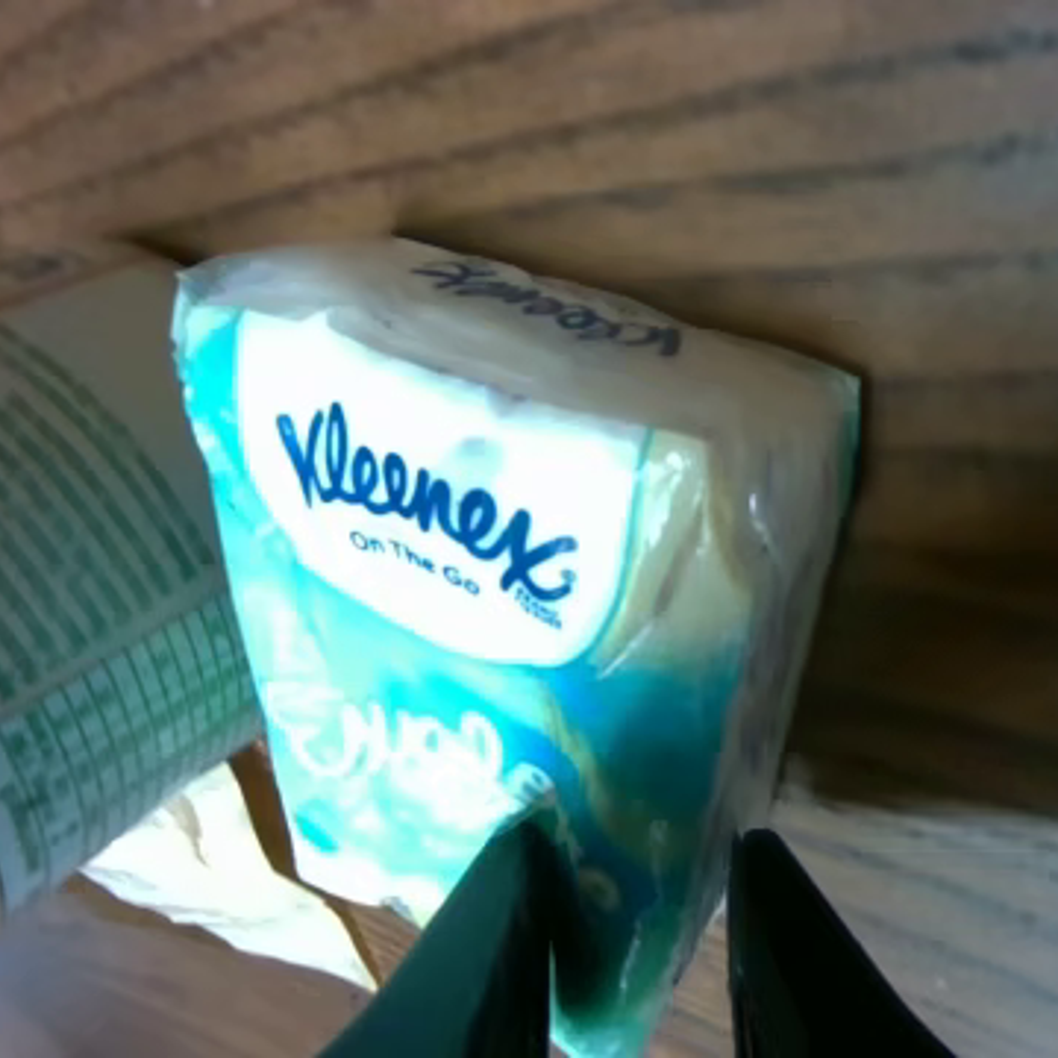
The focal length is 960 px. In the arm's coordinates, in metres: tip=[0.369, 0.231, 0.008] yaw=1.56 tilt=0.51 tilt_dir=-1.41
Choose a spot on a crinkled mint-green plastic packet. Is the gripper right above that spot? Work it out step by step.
Crinkled mint-green plastic packet: at (533, 468)
Going straight down, the gripper lands at: (663, 874)
Offset right in the image ≈ -0.006 m
Offset up in the image ≈ 0.048 m
Image right, in the arm's axes = (cos(yaw), sin(yaw)) = (cos(1.56), sin(1.56)) = (0.011, 1.000)
Image up, in the arm's axes = (-sin(yaw), cos(yaw)) = (-1.000, 0.011)
Move = offset right * image right + offset up * image up = -0.006 * (0.011, 1.000) + 0.048 * (-1.000, 0.011) = (-0.048, -0.005) m
New position = tip + move = (0.369, 0.231) + (-0.048, -0.005) = (0.321, 0.226) m
Length of the move = sqrt((-0.048)^2 + (-0.005)^2) = 0.048 m
Lined up (within 0.02 m)? 0.048 >= 0.02, so no
